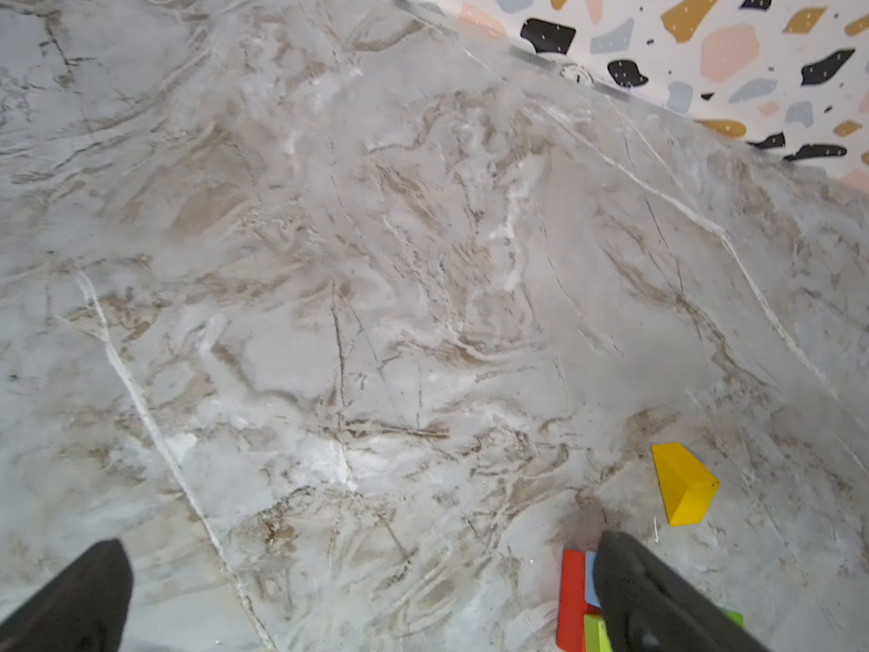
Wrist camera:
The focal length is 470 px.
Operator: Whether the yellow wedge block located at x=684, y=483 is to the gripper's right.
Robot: Yes.
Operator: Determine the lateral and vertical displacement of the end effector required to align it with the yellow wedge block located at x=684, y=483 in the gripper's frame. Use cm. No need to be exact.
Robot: right: 24, then down: 19
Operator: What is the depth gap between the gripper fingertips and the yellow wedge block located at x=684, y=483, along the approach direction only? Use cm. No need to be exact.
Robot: 20
